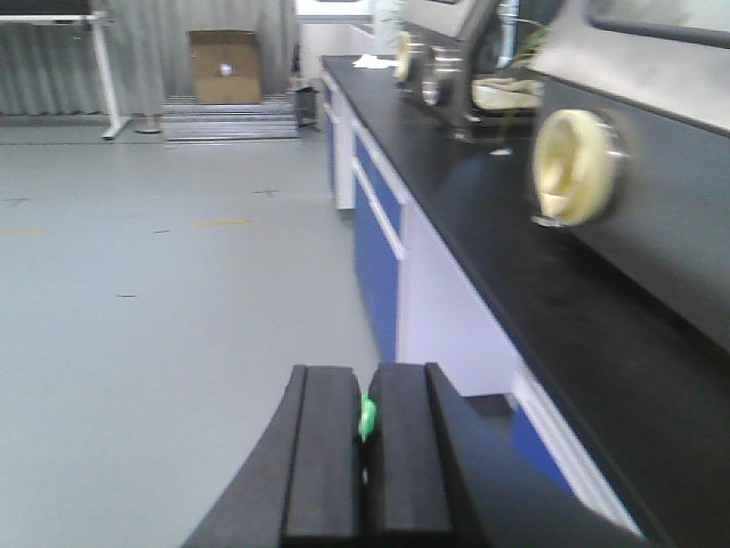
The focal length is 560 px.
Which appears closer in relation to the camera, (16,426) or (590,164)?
(590,164)

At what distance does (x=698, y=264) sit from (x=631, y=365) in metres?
0.123

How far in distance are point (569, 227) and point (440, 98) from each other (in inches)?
29.63

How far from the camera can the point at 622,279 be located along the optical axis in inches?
29.72

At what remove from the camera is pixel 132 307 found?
6.814ft

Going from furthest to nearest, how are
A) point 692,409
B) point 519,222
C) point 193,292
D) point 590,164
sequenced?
point 193,292
point 519,222
point 590,164
point 692,409

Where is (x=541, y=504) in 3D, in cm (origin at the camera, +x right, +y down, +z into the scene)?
(2.4, 3.4, 7.7)

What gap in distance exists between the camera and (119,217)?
2.842m

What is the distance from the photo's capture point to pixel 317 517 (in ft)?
0.251

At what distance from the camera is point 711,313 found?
0.567m

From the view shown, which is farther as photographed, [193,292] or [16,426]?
[193,292]

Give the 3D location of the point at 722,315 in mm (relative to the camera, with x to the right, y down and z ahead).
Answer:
(348, 59, 553)

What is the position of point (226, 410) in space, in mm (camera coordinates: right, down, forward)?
(-390, 440, 1606)

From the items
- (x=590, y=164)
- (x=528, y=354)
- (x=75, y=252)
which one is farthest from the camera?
(x=75, y=252)

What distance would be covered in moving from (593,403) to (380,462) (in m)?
0.506

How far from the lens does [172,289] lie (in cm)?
220.1

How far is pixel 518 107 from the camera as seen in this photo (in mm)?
1409

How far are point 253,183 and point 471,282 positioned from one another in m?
2.735

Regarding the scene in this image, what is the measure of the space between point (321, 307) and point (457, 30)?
3.734ft

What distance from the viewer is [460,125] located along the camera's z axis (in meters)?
1.417

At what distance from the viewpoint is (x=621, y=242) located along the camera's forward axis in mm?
704

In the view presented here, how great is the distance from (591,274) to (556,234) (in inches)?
5.16
